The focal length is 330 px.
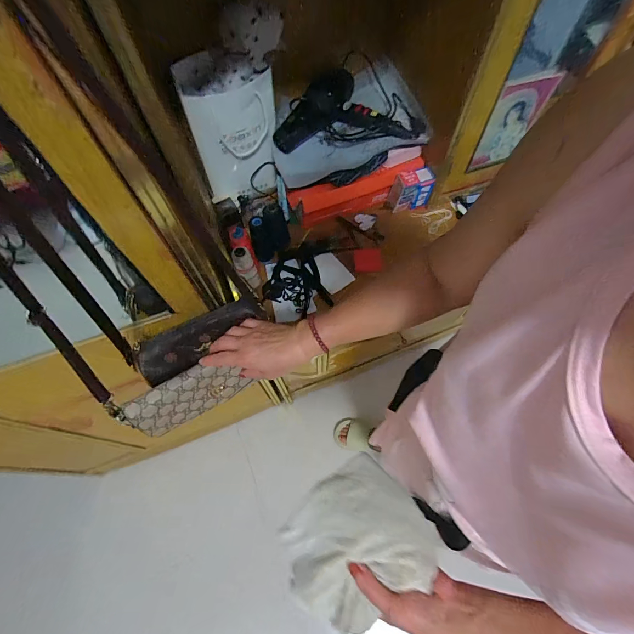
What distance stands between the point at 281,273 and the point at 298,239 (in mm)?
100

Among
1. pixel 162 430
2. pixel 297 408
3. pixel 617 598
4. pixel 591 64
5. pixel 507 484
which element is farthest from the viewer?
pixel 297 408

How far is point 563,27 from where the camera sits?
536 mm

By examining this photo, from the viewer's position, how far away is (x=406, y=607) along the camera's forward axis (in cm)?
31.3

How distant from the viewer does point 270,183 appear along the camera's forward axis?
81.2 centimetres

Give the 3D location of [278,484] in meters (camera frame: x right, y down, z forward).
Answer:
(-0.137, 0.603, 1.180)

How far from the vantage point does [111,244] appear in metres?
0.39

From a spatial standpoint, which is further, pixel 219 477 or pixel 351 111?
pixel 219 477

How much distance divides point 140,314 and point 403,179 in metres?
0.60

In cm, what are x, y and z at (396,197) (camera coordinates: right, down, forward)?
(19.5, -29.5, 80.6)

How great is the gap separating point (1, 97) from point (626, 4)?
851 millimetres

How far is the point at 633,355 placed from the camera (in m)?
0.16

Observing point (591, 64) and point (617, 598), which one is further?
point (591, 64)

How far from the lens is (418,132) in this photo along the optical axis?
28.73 inches

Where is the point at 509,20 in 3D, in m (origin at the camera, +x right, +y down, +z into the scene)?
(0.288, -0.444, 0.491)

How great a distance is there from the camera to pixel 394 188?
789mm

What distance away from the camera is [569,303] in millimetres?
181

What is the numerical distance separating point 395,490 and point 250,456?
92.6cm

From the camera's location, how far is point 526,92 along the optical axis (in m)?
0.63

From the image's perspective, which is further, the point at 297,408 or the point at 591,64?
the point at 297,408

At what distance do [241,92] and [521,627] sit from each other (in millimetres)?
827

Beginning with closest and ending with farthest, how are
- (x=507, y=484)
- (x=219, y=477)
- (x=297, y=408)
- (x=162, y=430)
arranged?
(x=507, y=484) < (x=162, y=430) < (x=219, y=477) < (x=297, y=408)

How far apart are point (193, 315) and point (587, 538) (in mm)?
544
